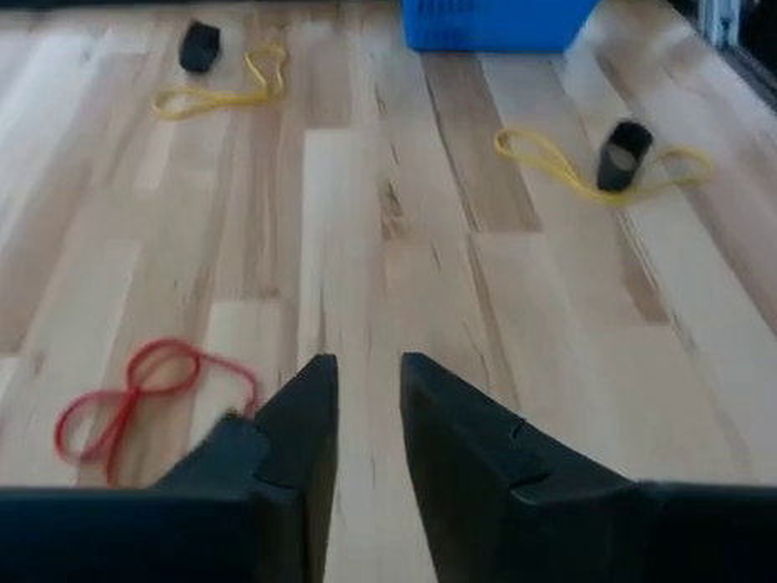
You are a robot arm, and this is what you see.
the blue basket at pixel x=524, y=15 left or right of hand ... right
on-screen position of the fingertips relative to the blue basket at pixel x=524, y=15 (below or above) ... below
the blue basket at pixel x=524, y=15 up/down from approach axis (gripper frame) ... up: 107 millimetres
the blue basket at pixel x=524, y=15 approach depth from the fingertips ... 342 millimetres
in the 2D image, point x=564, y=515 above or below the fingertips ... below
